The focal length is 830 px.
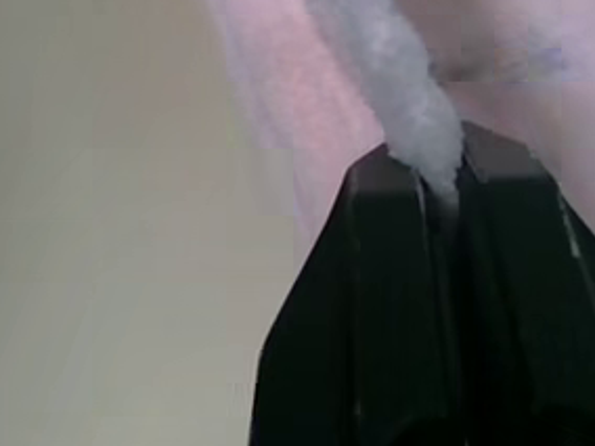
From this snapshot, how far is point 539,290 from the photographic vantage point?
0.064 m

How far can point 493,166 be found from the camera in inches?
2.97

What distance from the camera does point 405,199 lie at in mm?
73

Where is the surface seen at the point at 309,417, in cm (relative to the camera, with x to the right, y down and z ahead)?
(0.1, 1.4, 6.2)

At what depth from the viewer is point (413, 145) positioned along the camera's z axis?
8.0 centimetres

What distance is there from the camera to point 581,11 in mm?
191

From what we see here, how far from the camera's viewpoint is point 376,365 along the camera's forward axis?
62mm

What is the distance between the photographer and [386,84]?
85mm

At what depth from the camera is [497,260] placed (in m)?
0.067

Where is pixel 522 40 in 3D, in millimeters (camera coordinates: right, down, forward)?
(53, -43, 189)

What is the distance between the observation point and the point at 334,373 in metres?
0.064
